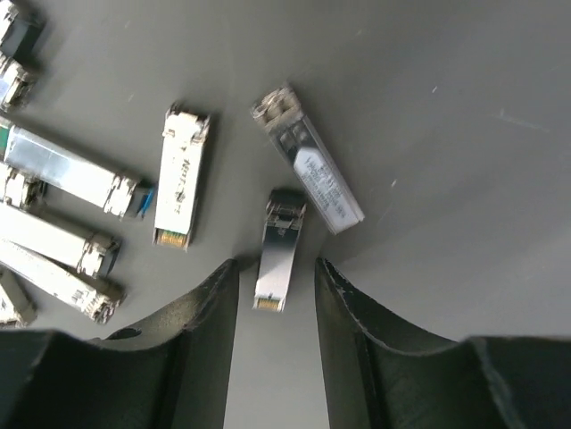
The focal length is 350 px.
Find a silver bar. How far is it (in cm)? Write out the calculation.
Location: (278, 112)
Endpoints: (267, 95), (353, 225)
Size in pixels = sqrt((353 - 267)^2 + (225 - 95)^2) = 156 px
Physical size ≈ 5.7 cm
Depth = focal length * physical size / size in pixels = 350 * 5.7 / 156 = 12.8 cm
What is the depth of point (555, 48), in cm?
11.0
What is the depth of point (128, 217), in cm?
13.5
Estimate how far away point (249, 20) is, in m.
0.107
